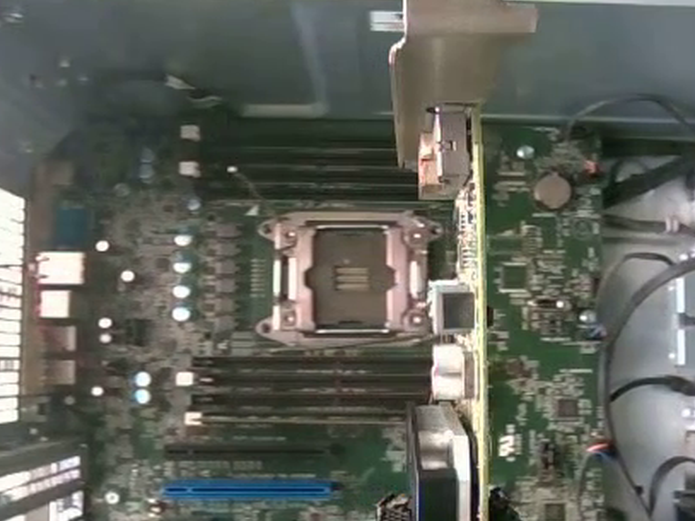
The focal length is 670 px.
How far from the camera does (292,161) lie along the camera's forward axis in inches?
15.43

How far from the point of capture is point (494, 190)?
0.384 meters

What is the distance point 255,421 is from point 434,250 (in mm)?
137

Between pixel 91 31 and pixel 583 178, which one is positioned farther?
pixel 583 178

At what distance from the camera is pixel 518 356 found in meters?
0.369

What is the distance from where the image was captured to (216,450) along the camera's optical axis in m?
0.367

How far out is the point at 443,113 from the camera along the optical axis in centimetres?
15.1

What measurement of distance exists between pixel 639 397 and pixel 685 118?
0.526ft

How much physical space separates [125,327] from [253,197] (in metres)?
0.100

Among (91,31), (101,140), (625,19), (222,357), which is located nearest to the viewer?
(625,19)

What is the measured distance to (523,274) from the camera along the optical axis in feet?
1.233

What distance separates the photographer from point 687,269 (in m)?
0.298

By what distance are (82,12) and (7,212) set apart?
0.380ft

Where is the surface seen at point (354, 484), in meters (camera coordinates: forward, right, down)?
(0.363, 0.004, 0.123)

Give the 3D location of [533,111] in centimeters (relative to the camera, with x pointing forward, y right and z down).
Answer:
(37.4, 10.4, -8.2)

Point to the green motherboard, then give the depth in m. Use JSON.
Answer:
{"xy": [297, 424], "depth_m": 0.368}

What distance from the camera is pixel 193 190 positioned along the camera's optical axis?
1.279 ft

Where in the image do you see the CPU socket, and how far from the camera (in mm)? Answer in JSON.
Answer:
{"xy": [350, 277], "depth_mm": 378}

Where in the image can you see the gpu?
(455, 337)
